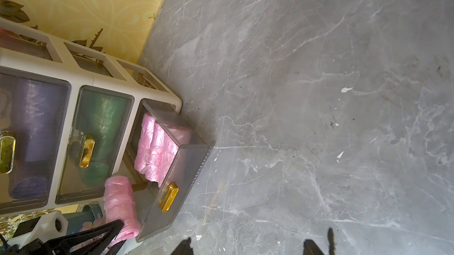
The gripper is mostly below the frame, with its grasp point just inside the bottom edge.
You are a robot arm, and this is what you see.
> Is the pink roll @ 118,194 less than 100 millimeters from where the fingers end?
no
> If the end effector should aim straight at the drawer @ 23,99, what in-plane move is needed? Answer in a sentence.
Move the gripper 249 millimeters to the left and 30 millimeters up.
> How should I move, left or right, to get my gripper in line with the gold handle @ 173,188? Tell me briefly.
Left, judging by the image.
> how far do the fingers have to go forward to get to the drawer @ 23,99
Tell me briefly.
148 millimeters in the pointing direction.
